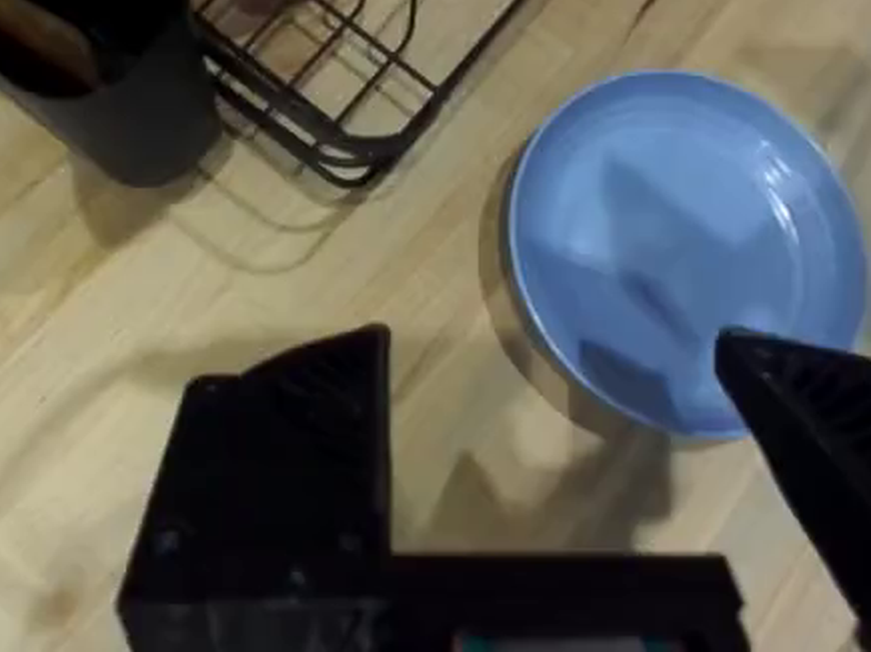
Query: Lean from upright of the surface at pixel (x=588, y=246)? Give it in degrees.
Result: 87
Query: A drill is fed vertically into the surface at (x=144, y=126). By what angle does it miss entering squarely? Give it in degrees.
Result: 85
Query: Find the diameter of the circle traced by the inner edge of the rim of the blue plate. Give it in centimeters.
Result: 16.5
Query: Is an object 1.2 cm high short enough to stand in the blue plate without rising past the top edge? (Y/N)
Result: Y
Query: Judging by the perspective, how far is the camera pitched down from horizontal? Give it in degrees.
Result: 73
